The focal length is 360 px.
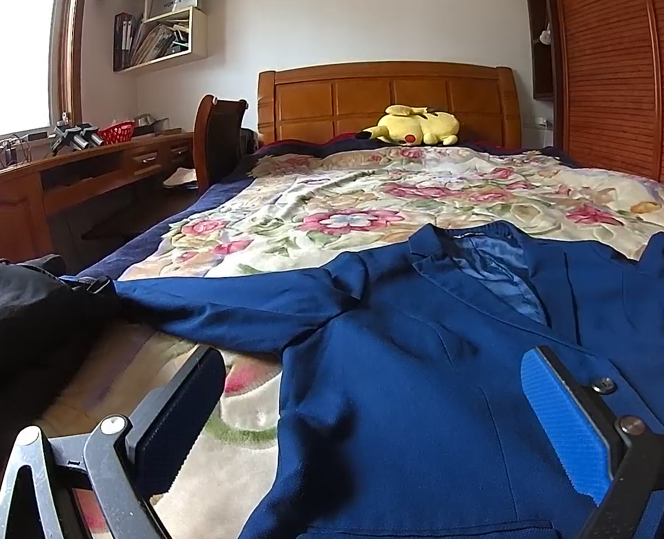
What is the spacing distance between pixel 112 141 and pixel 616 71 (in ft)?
7.30

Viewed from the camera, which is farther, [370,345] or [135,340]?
[135,340]

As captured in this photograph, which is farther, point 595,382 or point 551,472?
point 595,382

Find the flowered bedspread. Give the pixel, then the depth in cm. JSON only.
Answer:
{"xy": [381, 204], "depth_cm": 79.3}

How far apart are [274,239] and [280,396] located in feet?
1.24

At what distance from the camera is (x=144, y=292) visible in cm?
36.1

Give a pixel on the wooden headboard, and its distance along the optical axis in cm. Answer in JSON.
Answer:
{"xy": [381, 95], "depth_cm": 167.1}

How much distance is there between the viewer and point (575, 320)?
290mm

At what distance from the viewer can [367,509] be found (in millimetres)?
150

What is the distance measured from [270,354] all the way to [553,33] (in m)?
1.83

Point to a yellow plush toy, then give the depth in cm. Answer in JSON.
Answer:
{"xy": [410, 126], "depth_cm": 151.6}

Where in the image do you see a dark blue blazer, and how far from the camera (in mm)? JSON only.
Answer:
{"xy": [439, 383], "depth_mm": 226}

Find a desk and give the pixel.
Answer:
(64, 170)

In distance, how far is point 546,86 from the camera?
1515mm

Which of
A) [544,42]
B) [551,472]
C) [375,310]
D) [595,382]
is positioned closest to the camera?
[551,472]

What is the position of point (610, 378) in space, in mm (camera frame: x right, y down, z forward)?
(204, 86, 196)

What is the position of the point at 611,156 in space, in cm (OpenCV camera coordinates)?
(109.2, -44.0, 102.7)

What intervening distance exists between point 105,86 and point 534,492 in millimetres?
2203

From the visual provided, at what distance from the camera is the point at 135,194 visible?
1458 millimetres

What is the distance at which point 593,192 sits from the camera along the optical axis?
0.74m

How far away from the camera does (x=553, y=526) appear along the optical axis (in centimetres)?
10.9

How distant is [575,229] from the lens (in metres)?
0.54
